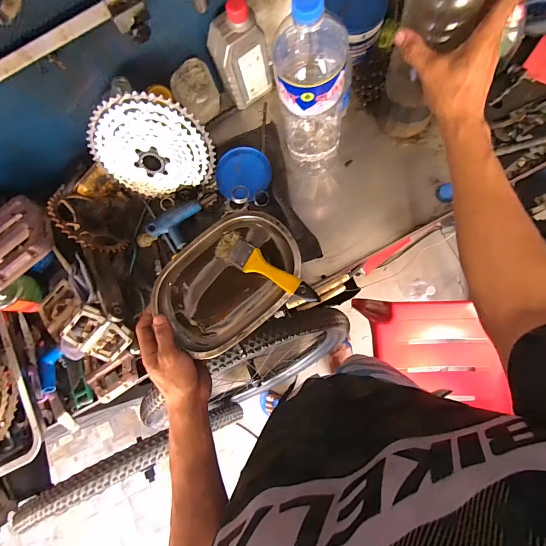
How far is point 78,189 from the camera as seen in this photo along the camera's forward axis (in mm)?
588

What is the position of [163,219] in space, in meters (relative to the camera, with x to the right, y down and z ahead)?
(-0.195, -0.096, 0.598)

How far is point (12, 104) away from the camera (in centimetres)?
47.7

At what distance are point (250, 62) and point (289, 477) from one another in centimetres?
57.7

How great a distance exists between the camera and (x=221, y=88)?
0.631 metres

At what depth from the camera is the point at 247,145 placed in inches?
24.86

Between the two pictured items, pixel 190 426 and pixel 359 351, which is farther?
pixel 359 351

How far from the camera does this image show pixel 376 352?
94.3 centimetres

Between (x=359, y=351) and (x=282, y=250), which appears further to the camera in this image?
(x=359, y=351)

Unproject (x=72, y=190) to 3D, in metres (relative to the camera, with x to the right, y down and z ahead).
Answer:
(-0.353, -0.145, 0.589)

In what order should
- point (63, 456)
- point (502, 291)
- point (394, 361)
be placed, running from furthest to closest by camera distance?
point (63, 456)
point (394, 361)
point (502, 291)

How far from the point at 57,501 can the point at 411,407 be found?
867 millimetres

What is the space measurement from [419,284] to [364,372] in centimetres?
81.4

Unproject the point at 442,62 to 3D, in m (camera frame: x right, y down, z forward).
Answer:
(0.196, -0.243, 0.386)

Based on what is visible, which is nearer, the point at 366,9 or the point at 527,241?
the point at 527,241

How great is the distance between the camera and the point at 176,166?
1.859 feet

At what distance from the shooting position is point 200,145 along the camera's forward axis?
0.554 metres

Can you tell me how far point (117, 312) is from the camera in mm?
539

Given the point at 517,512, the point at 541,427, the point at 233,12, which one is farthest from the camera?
the point at 233,12

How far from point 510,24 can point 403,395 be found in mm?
500

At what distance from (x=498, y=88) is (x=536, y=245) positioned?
319 millimetres

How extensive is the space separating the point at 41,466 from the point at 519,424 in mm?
1076

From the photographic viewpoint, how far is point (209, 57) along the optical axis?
0.557 metres
